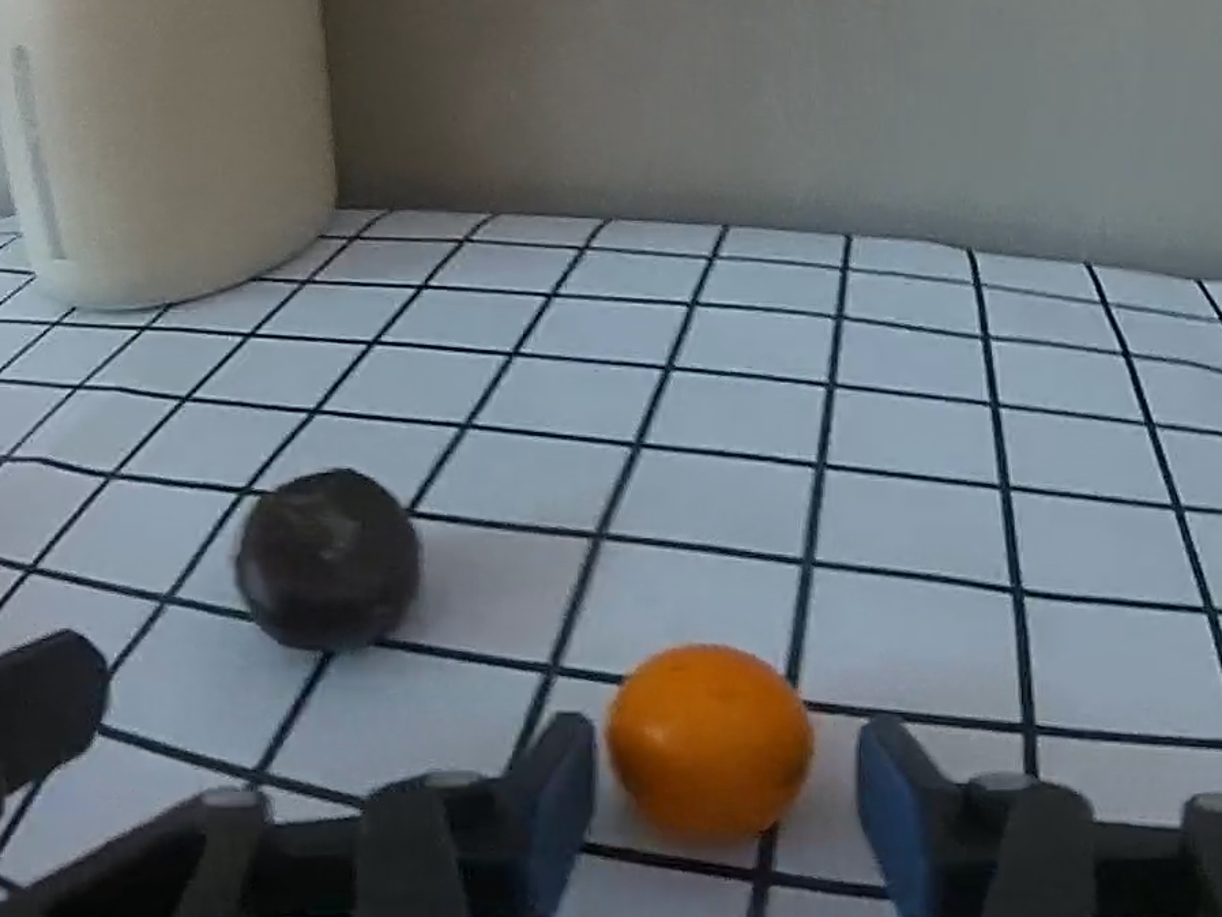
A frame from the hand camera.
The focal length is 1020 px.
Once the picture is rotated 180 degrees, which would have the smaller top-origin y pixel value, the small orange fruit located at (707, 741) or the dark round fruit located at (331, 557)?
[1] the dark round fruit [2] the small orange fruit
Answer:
2
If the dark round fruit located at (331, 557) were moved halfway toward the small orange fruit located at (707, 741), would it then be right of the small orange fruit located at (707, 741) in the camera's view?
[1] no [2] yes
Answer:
1
